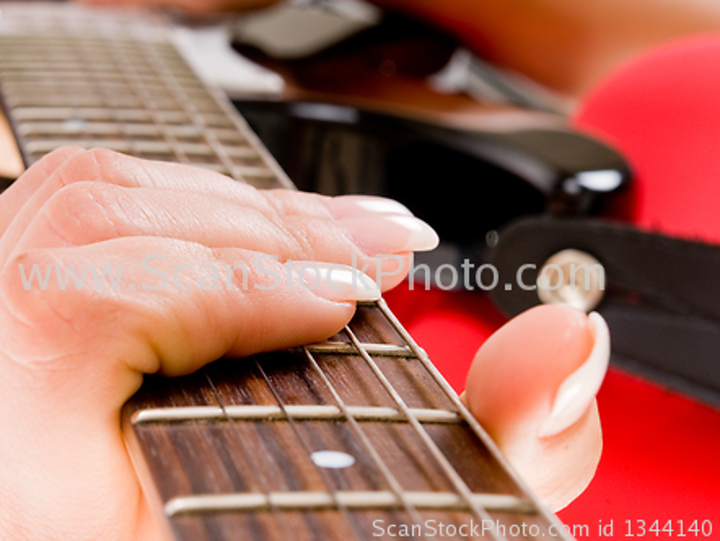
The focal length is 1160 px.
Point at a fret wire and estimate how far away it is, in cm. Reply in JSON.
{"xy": [334, 501], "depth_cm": 14.7}
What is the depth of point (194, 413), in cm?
15.9
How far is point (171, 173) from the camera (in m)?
0.191
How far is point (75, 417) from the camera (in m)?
0.161
